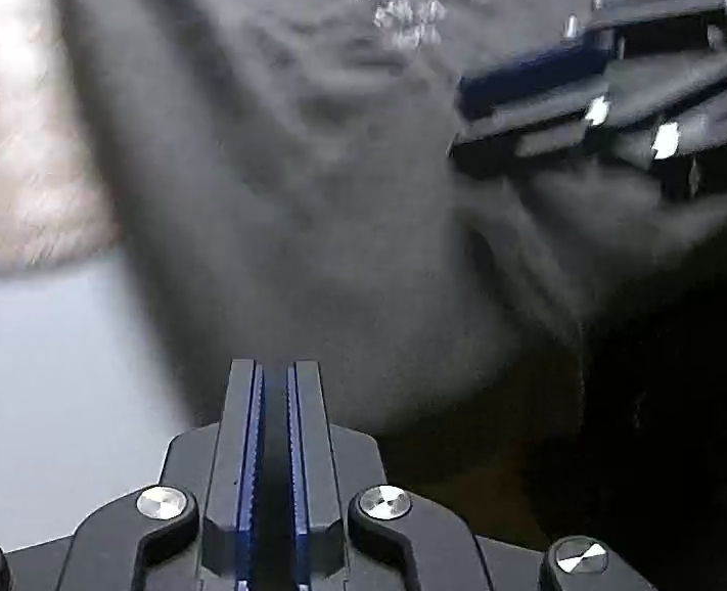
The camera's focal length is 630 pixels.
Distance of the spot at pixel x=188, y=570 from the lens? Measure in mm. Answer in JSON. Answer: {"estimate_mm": 73}
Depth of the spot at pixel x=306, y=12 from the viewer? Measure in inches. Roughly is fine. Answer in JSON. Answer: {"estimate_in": 8}
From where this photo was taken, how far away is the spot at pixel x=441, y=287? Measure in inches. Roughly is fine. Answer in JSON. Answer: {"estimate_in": 7}
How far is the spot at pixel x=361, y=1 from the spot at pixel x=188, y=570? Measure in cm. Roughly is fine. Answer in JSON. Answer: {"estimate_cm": 22}
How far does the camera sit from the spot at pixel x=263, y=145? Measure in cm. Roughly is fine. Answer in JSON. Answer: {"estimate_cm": 18}
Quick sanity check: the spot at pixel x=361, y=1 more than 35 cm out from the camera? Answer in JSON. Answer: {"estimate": false}
